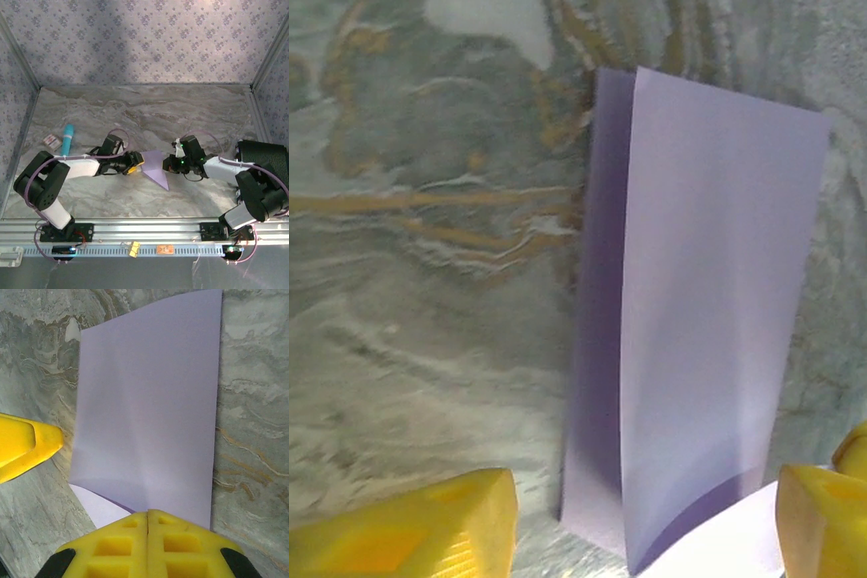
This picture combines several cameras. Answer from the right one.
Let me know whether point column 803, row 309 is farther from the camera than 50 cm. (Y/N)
N
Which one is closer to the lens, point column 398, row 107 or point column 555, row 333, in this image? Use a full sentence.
For point column 398, row 107 versus point column 555, row 333, closer to the camera is point column 398, row 107.
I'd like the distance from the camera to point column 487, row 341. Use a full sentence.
The distance between the lens and point column 487, row 341 is 9.5 cm.
